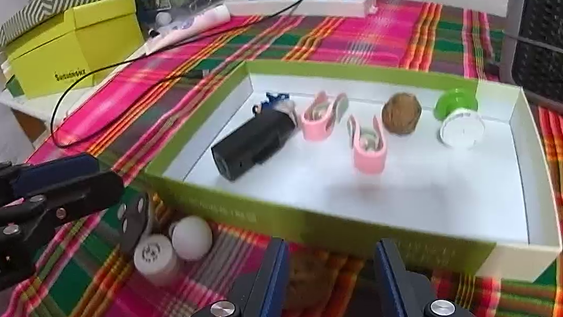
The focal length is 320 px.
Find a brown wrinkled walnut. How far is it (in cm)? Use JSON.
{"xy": [401, 112], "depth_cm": 21.8}
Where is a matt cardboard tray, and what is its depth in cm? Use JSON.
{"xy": [476, 211], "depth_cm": 18.2}
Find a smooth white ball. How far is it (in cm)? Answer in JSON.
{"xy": [190, 235], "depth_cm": 16.5}
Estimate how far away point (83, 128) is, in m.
0.298
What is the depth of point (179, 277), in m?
0.164
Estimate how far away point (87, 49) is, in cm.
34.8
